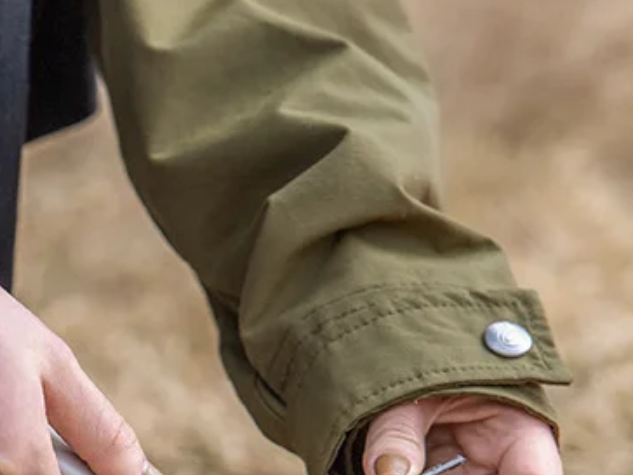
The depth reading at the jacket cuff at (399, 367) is 92.5 centimetres.
